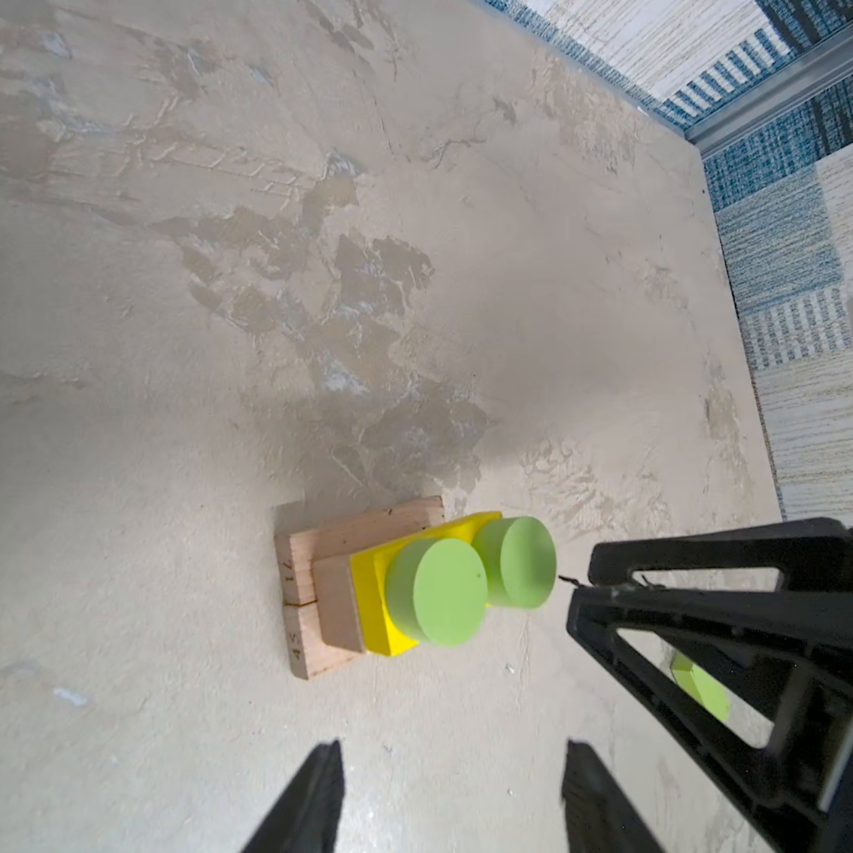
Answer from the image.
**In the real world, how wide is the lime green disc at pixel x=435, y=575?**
3.2 centimeters.

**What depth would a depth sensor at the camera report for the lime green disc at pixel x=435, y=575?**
15.2 centimeters.

